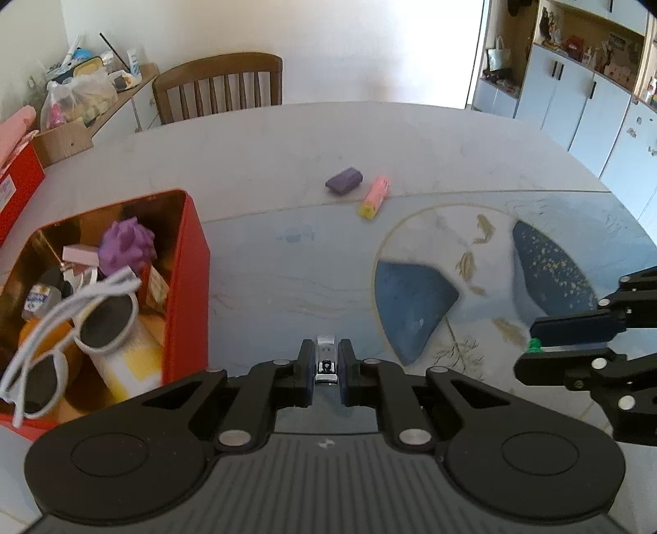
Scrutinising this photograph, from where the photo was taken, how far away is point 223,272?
243 millimetres

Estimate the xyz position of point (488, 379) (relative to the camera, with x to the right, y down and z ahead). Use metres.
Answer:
(0.114, 0.074, 0.184)

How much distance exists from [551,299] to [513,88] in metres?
2.845

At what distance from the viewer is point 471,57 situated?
98.7cm

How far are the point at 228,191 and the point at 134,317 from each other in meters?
0.206

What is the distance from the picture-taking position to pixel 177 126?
0.448 meters

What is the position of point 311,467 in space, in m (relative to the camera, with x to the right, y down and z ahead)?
(-0.003, 0.035, 0.048)

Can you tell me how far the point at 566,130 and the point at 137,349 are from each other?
2.592 m

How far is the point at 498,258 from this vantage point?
25.8 cm

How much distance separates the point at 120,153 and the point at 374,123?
0.423 meters

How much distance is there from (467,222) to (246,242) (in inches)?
8.61

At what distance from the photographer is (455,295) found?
231 millimetres

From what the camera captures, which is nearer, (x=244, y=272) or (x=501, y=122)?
(x=244, y=272)

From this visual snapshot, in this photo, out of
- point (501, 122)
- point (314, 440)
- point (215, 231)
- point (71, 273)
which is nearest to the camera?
point (314, 440)

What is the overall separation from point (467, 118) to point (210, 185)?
48.4cm

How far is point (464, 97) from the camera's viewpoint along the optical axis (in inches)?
45.19

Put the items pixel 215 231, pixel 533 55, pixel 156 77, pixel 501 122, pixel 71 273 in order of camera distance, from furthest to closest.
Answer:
pixel 533 55
pixel 156 77
pixel 501 122
pixel 215 231
pixel 71 273

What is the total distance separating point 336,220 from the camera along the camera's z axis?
0.938 feet

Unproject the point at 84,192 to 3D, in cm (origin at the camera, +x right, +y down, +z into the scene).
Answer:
(-35.0, -11.8, 33.4)

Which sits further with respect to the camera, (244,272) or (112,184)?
(112,184)

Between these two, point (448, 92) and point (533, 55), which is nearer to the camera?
point (448, 92)

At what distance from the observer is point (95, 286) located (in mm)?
138

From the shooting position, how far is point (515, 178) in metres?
0.360
